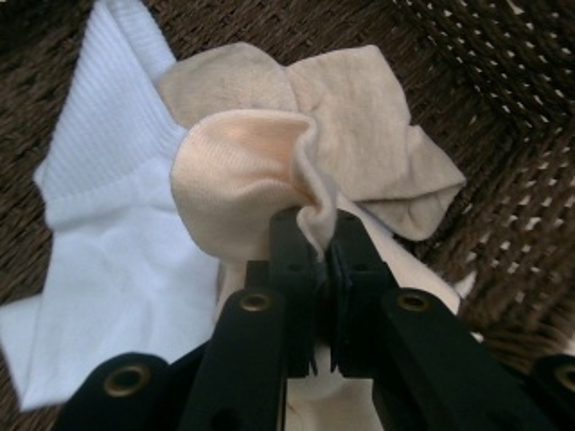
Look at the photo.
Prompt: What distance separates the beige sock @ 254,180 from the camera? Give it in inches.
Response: 4.4 in

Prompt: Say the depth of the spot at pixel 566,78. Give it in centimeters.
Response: 21.0 cm

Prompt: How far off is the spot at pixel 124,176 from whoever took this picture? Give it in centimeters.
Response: 18.1 cm

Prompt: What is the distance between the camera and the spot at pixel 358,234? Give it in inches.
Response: 3.8 in

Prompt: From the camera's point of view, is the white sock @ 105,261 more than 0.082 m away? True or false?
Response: True

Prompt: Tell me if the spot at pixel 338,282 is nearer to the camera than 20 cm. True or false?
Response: True

